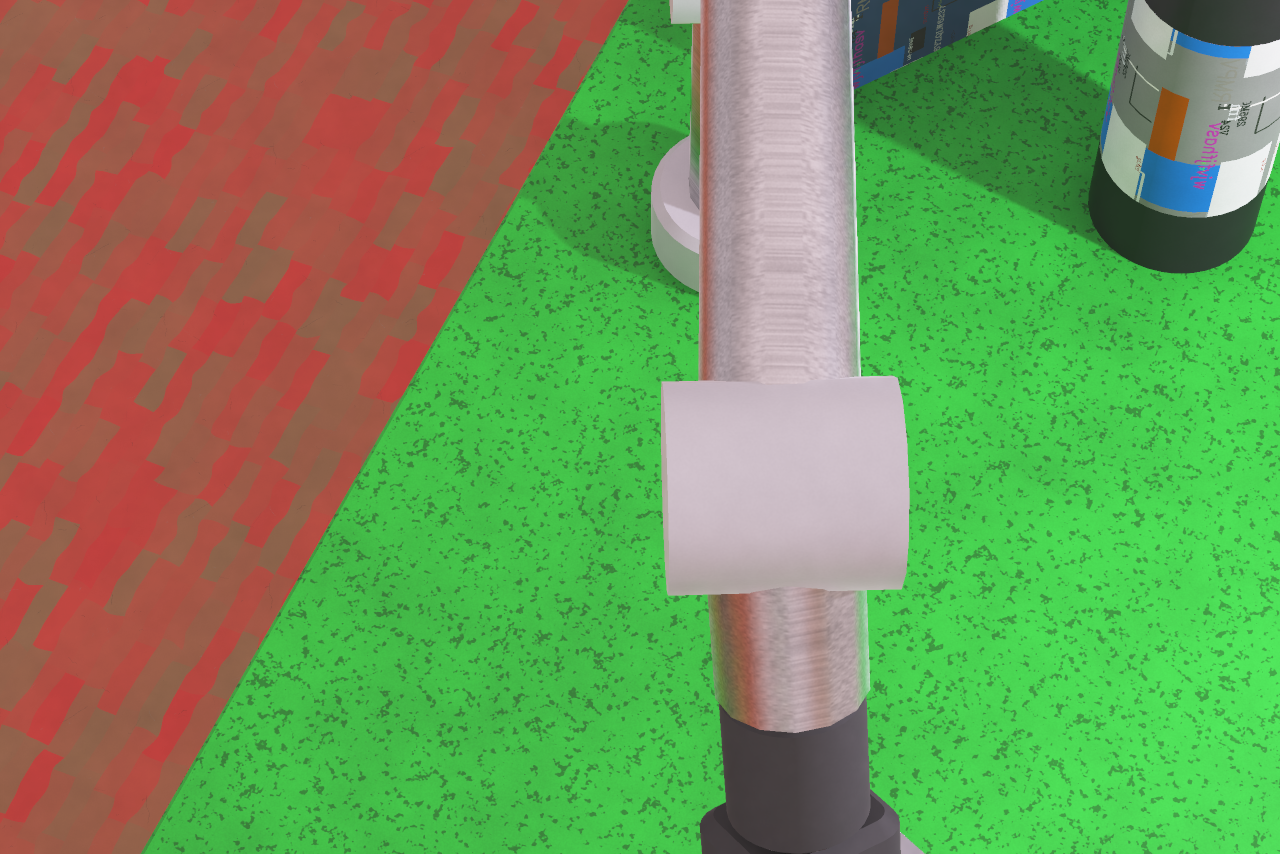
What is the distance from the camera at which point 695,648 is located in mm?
1159

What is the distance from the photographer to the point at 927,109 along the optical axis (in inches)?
52.06

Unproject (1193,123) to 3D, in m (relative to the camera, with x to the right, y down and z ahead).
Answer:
(0.231, -0.127, 1.186)

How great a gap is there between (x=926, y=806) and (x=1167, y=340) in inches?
10.09

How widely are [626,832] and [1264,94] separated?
401 millimetres

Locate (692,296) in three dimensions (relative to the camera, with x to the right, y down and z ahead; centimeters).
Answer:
(2.3, -5.8, 126.1)

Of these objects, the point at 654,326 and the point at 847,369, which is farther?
the point at 654,326

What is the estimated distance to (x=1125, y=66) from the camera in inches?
47.14

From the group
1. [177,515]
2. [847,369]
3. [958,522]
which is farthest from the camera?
[177,515]

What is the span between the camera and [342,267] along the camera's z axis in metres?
2.376

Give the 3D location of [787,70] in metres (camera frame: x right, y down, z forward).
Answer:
(0.043, -0.105, 0.836)

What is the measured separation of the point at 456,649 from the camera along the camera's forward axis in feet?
3.803

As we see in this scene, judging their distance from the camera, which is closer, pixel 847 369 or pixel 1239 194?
pixel 847 369

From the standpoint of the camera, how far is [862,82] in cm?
132.7

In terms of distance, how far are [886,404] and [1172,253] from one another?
1.695 ft

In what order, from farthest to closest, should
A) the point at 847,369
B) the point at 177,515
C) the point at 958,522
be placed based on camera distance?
the point at 177,515 > the point at 958,522 > the point at 847,369

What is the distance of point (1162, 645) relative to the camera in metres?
1.160

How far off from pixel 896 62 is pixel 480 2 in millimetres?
1260

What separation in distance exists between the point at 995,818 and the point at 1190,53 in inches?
12.56

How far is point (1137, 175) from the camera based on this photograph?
122.8cm

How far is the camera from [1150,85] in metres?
1.184

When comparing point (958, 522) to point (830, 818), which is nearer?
point (830, 818)

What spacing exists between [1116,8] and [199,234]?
1.199 m
